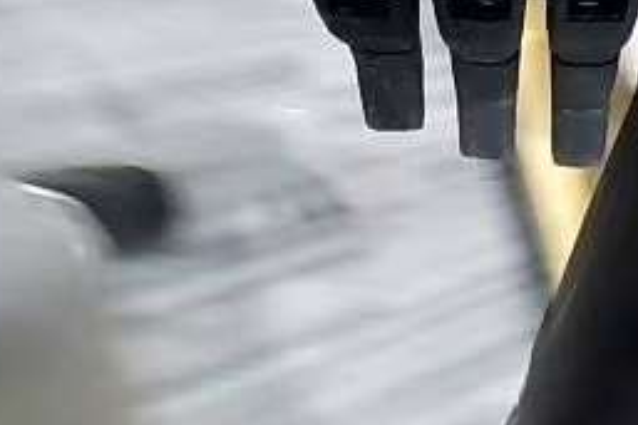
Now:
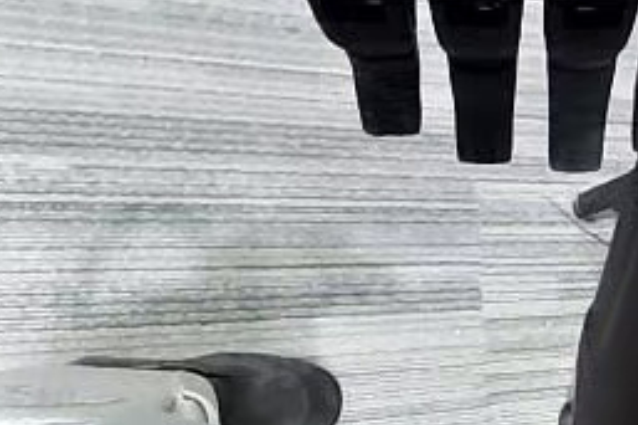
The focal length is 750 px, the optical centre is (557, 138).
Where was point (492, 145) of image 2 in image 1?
on the gripper
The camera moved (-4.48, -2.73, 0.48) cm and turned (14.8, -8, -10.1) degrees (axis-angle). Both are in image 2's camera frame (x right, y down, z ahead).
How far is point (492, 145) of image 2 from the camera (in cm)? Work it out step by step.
Same point in image 1: it moves with the camera, so can't triangulate
Depth by eye ≈ 18.0 cm
